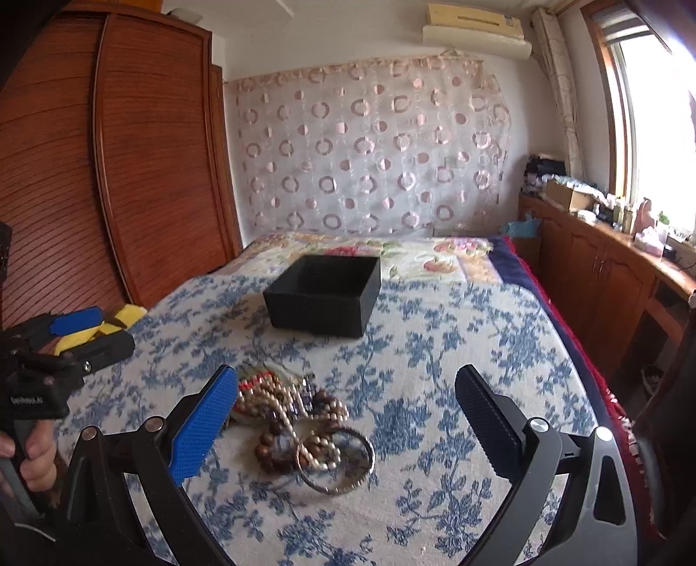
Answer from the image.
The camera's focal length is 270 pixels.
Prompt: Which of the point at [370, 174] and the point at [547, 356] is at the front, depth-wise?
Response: the point at [547, 356]

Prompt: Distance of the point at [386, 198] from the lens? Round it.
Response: 205 centimetres

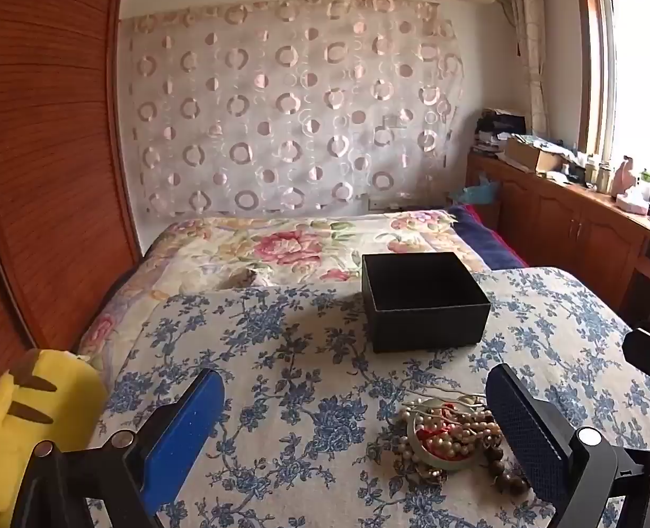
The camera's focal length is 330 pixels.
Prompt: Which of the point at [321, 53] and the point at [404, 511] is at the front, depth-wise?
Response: the point at [404, 511]

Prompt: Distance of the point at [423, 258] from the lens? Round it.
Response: 42 centimetres

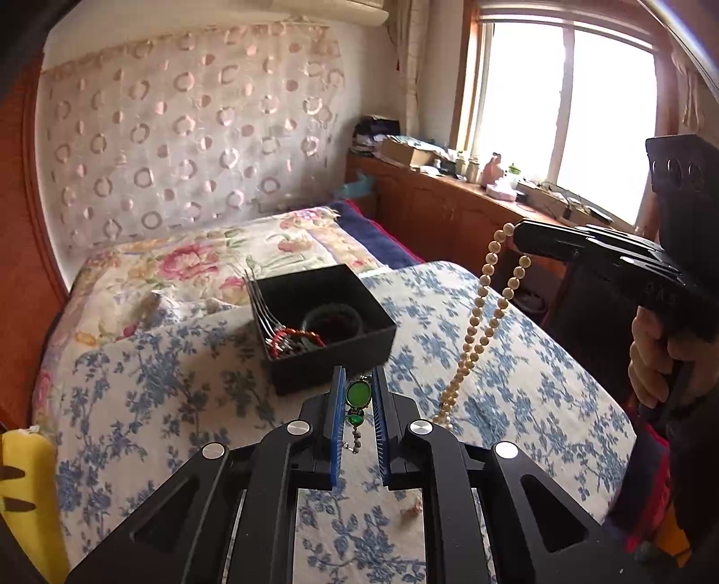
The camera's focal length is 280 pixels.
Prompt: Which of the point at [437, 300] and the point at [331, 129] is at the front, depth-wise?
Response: the point at [437, 300]

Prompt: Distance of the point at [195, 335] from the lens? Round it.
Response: 30 centimetres

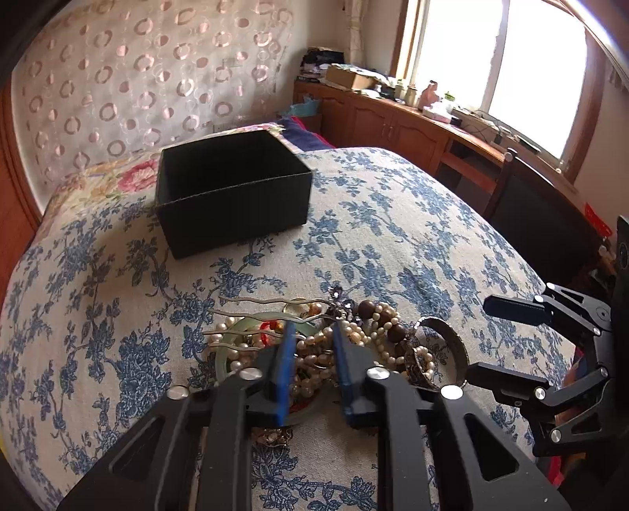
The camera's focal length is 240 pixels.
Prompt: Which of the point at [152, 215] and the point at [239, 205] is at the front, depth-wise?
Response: the point at [239, 205]

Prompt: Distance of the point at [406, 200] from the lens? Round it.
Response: 29 centimetres

